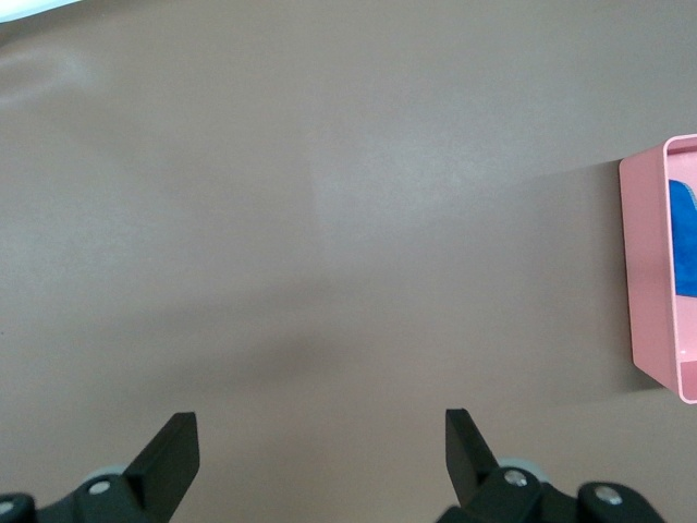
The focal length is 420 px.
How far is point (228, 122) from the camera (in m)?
0.593
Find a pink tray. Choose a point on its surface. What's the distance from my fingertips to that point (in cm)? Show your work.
Where the fingertips would meet: at (323, 416), depth ≈ 16.4 cm
Pink tray: at (661, 315), depth ≈ 52.5 cm
Forward = object depth - fingertip depth = 52.5 - 16.4 = 36.1 cm
Right of the fingertips ≈ 40.1 cm
Down from the fingertips ≈ 0.6 cm
Total distance = sqrt(forward^2 + right^2 + down^2) = sqrt(36.1^2 + 40.1^2 + 0.6^2) = 54.0 cm
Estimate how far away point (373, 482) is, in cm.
63.3
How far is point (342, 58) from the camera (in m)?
0.580
